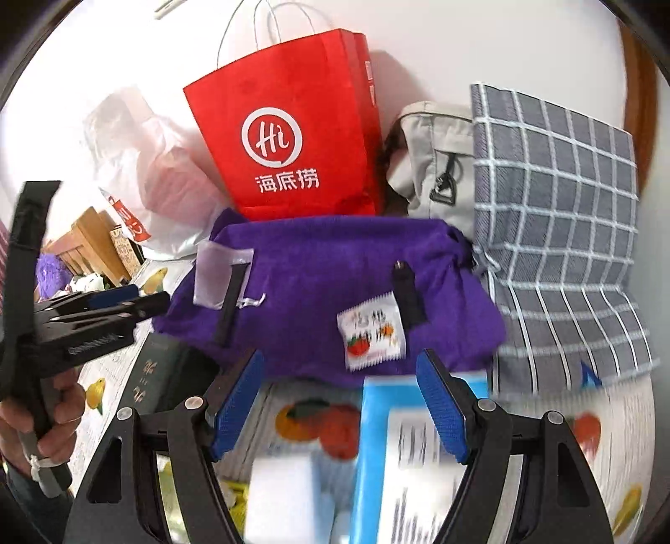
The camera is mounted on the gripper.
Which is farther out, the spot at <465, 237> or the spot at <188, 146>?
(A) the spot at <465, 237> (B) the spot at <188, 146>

(B) the spot at <188, 146>

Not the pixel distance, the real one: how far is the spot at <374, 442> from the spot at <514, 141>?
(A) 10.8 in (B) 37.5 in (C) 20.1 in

(A) 10.8 in

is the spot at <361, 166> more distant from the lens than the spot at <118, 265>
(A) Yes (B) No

(B) No

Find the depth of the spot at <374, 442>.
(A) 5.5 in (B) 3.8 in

(A) 5.5 in

